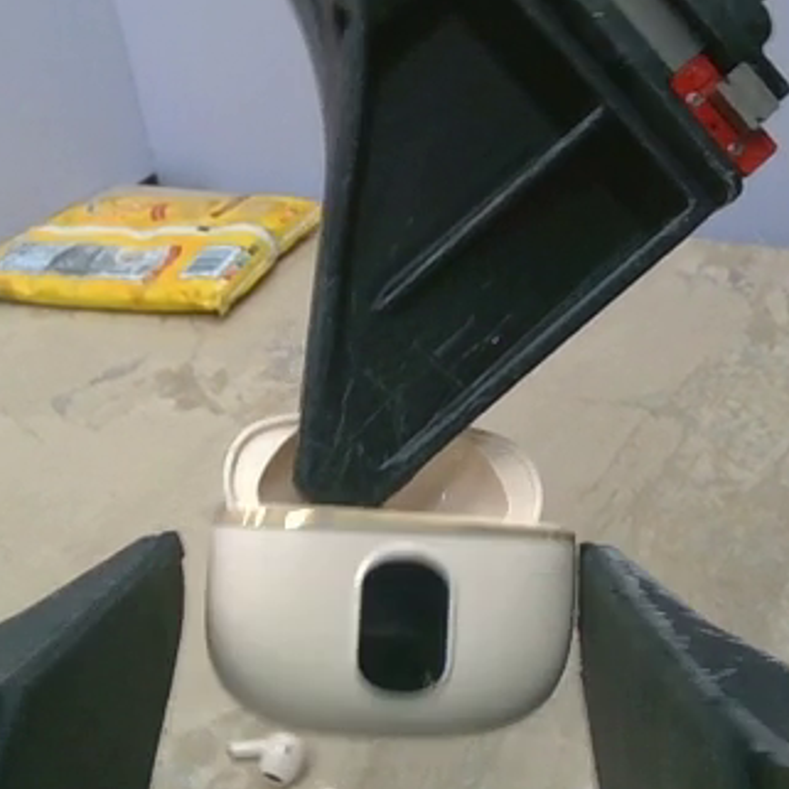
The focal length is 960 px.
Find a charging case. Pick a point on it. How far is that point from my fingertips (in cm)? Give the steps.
Where the fingertips would meet: pixel (375, 579), depth ~ 14.8 cm
Charging case: pixel (416, 615), depth ~ 12.8 cm
Ahead = object depth - fingertip depth = 12.8 - 14.8 = -2.0 cm
Right of the fingertips ~ 0.7 cm
Down from the fingertips ~ 0.2 cm
Distance = sqrt(ahead**2 + right**2 + down**2) = sqrt((-2.0)**2 + 0.7**2 + 0.2**2) = 2.1 cm
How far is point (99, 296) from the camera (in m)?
0.679
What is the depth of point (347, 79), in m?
0.151
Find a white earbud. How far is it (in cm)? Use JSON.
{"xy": [278, 755], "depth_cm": 33.8}
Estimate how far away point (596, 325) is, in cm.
59.5
